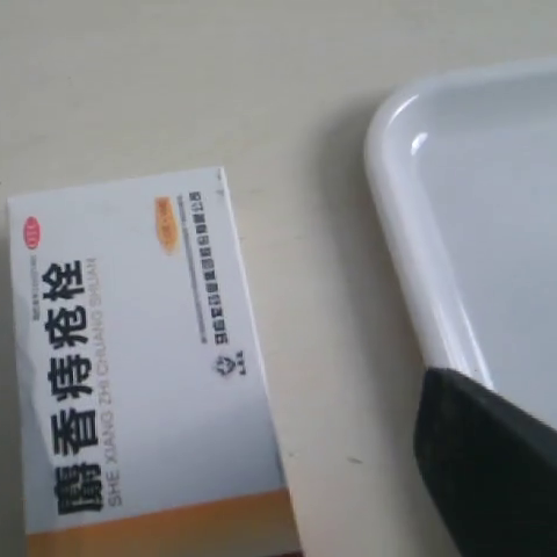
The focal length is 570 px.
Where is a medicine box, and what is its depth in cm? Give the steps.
Position in the image: (144, 371)
Opposite edges: (20, 393), (261, 358)
Span in pixels = sqrt((261 - 20)**2 + (393 - 358)**2) = 244 px
Physical span ~ 5.5 cm
Distance from the camera = focal length * physical span / span in pixels = 570 * 5.5 / 244 = 12.8 cm
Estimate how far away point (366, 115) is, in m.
0.19
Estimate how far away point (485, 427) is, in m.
0.10
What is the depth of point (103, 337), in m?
0.13
